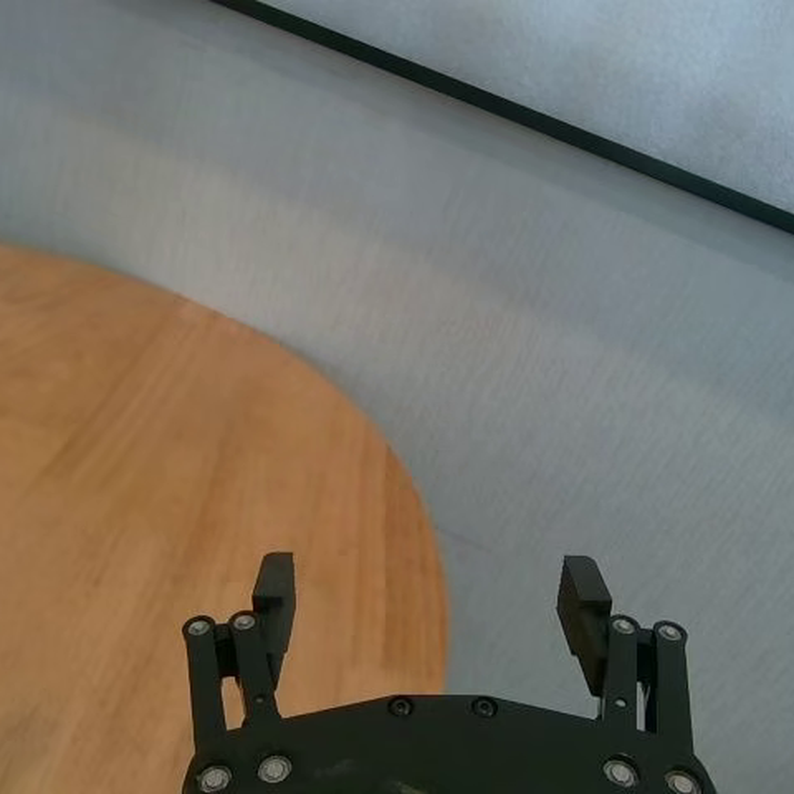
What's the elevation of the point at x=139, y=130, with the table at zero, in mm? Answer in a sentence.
It's 127 millimeters up.

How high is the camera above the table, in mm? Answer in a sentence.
It's 253 millimeters up.

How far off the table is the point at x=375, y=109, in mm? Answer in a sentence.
It's 210 millimeters up.

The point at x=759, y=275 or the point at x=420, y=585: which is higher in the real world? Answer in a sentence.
The point at x=759, y=275 is higher.

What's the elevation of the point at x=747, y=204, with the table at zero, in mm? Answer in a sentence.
It's 244 millimeters up.

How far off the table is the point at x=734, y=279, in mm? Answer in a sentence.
It's 195 millimeters up.

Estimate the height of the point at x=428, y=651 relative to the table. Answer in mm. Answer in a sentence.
It's 0 millimeters up.

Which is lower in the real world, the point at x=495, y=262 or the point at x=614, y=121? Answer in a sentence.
The point at x=495, y=262 is lower.

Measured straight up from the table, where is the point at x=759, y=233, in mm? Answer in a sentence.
Its height is 230 millimeters.

